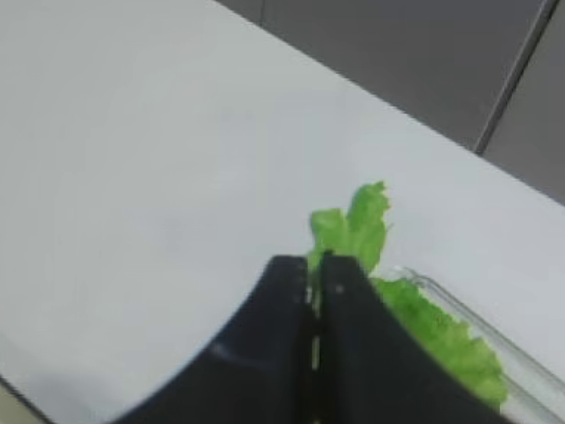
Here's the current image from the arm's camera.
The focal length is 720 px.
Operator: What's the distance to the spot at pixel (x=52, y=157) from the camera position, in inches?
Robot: Roughly 17.7 inches
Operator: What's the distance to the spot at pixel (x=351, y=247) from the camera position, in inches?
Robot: Roughly 6.1 inches
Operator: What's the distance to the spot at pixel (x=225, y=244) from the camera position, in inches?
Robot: Roughly 16.8 inches
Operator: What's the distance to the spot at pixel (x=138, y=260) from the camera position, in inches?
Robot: Roughly 16.2 inches
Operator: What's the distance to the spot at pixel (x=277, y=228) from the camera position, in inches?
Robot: Roughly 17.2 inches
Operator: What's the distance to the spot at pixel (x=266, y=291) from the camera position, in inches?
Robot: Roughly 4.1 inches
